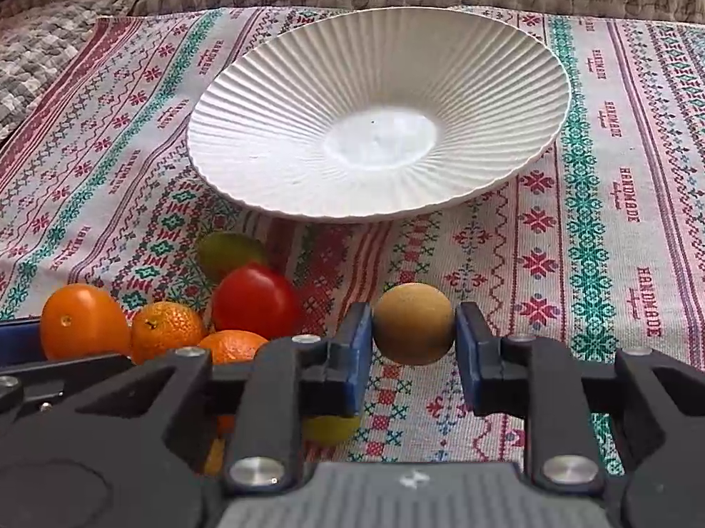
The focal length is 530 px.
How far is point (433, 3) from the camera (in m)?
0.450
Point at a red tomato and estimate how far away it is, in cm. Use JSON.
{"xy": [252, 299], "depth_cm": 20.1}
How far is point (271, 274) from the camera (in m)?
0.210
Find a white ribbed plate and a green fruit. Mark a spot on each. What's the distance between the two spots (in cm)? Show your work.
White ribbed plate: pixel (379, 112), depth ≈ 32.6 cm
Green fruit: pixel (220, 251), depth ≈ 22.8 cm
Offset in the image plane ≈ 10.1 cm
Depth offset = 32.6 - 22.8 = 9.8 cm
Straight-line distance = √(offset in the image plane² + depth offset²) = √(10.1² + 9.8²) = 14.1 cm
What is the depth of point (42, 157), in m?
0.341
